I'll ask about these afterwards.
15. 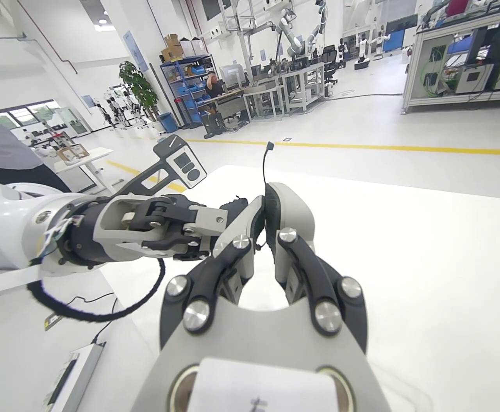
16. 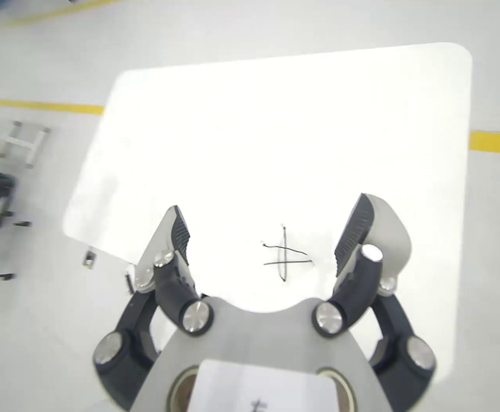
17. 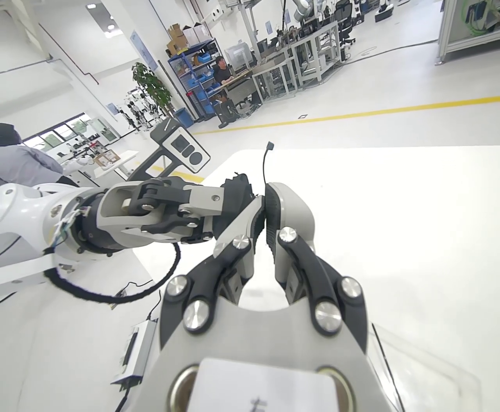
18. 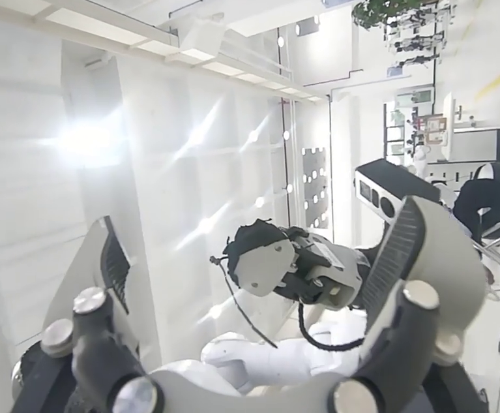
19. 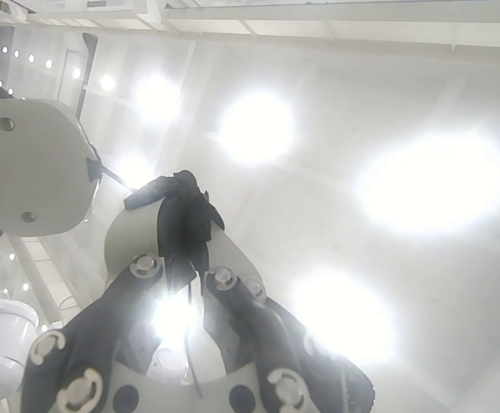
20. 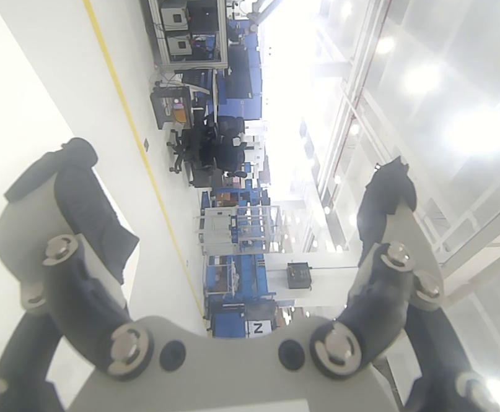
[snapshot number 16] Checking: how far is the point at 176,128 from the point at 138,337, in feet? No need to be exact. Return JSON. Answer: {"answer_ft": 2}
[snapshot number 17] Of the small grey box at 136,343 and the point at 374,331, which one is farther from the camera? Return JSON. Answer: {"answer": "small grey box at 136,343"}
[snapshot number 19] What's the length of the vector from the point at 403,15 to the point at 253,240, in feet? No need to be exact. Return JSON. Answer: {"answer_ft": 12}
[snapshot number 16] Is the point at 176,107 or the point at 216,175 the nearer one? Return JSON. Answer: {"answer": "point at 216,175"}
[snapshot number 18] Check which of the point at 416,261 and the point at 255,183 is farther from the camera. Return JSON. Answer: {"answer": "point at 255,183"}
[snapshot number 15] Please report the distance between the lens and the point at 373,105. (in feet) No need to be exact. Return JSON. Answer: {"answer_ft": 10}
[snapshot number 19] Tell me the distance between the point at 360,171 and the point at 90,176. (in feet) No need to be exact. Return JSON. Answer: {"answer_ft": 15}
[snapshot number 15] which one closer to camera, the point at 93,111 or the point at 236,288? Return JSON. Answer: {"answer": "point at 236,288"}
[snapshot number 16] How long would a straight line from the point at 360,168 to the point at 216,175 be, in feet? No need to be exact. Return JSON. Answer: {"answer_ft": 1}
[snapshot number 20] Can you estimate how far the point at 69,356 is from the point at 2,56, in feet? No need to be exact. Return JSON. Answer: {"answer_ft": 2}
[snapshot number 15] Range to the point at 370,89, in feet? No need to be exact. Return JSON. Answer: {"answer_ft": 13}
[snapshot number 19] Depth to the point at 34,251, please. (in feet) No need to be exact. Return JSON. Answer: {"answer_ft": 17}
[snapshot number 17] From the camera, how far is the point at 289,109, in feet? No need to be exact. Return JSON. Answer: {"answer_ft": 10}
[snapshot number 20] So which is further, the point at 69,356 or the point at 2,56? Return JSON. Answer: {"answer": "point at 69,356"}
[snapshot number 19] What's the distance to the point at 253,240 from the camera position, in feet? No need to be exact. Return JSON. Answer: {"answer_ft": 16}
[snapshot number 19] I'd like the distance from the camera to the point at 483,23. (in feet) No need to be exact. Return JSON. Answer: {"answer_ft": 11}
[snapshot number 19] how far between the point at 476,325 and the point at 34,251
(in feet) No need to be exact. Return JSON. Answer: {"answer_ft": 26}
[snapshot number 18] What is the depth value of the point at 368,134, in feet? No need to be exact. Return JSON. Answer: {"answer_ft": 24}
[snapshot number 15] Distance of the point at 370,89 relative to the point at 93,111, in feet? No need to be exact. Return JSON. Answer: {"answer_ft": 26}
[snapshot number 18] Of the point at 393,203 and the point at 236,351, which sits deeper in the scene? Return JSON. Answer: {"answer": "point at 236,351"}
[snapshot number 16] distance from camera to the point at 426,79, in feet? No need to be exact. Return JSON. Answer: {"answer_ft": 1}
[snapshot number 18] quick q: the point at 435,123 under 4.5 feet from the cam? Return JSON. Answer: {"answer": false}
